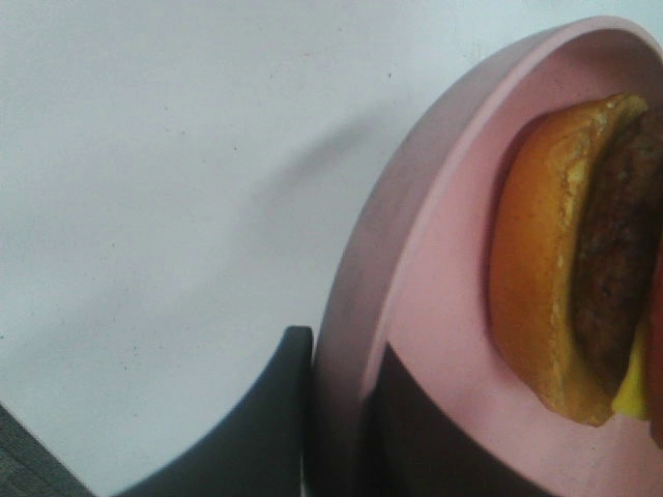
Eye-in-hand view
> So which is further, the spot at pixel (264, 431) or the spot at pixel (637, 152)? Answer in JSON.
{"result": "spot at pixel (637, 152)"}
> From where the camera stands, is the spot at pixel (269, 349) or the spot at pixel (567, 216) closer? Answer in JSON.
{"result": "spot at pixel (567, 216)"}
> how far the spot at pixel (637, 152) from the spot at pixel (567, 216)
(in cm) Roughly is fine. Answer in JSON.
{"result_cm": 2}
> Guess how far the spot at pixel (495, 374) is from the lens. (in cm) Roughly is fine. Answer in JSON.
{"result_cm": 15}
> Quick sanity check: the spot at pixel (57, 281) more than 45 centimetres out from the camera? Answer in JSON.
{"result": false}
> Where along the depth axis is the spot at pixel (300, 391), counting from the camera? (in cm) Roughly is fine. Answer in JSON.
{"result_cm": 9}
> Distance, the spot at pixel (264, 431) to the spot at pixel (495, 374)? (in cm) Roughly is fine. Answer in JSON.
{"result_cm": 10}
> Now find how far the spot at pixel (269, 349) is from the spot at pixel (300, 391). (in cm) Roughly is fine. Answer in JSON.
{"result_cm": 18}
